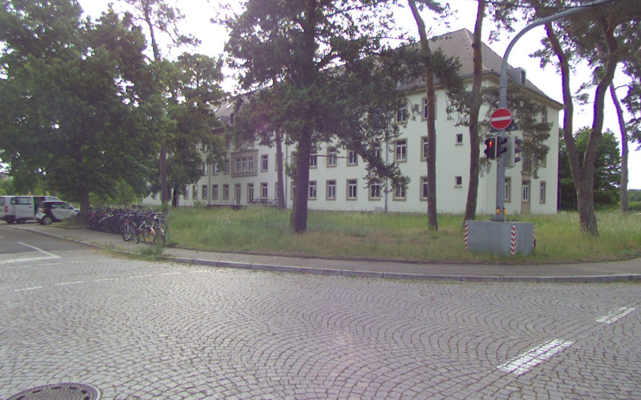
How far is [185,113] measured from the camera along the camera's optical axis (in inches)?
2192

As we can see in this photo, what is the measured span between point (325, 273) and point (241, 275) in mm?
1999

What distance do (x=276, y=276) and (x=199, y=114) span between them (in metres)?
50.8

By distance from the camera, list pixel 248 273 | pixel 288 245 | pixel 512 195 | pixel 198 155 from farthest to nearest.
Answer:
pixel 198 155 → pixel 512 195 → pixel 288 245 → pixel 248 273

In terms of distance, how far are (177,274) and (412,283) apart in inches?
190

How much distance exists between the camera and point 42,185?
896 inches

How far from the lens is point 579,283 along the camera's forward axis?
10108 mm

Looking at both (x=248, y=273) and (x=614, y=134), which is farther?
(x=614, y=134)

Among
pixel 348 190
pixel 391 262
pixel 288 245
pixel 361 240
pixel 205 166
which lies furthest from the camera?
pixel 205 166

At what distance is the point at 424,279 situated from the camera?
32.4 feet

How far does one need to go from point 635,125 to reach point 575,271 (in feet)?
71.7

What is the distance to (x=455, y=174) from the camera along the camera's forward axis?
39.6m

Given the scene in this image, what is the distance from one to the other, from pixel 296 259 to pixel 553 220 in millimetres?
16347

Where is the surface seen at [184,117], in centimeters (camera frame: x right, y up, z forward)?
(-1920, 1111, 6189)

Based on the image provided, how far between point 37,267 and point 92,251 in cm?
346

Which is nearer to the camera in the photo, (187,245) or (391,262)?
(391,262)

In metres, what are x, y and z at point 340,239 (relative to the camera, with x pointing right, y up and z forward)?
(0.68, -1.32, 15.63)

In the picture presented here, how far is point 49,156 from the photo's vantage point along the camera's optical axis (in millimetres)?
23469

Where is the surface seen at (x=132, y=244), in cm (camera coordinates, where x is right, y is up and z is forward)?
(-665, -150, 1529)

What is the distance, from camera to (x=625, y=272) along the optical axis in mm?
11337

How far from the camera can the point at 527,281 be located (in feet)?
33.4

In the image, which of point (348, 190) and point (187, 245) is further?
point (348, 190)

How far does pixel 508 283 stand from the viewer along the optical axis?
935 centimetres
